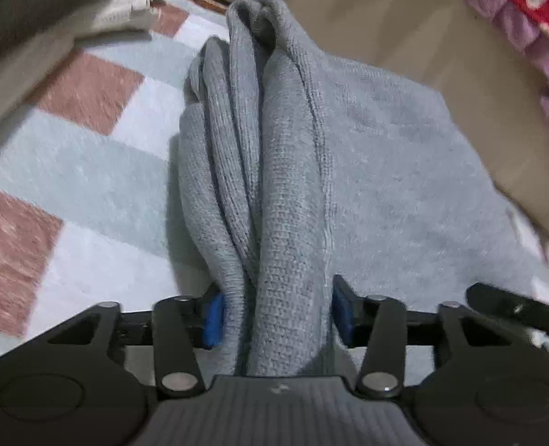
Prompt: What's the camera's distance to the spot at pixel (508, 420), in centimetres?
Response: Its depth is about 4.2 cm.

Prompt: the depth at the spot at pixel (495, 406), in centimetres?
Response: I'd say 4.6 cm.

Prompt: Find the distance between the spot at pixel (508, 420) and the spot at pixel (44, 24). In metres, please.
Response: It comes to 0.239 m.

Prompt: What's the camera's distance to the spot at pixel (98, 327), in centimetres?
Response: Roughly 8.2 cm.

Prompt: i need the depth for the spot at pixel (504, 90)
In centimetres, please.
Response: Somewhere near 38.9 cm.

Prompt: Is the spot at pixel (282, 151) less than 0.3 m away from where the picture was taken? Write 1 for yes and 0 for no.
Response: 1

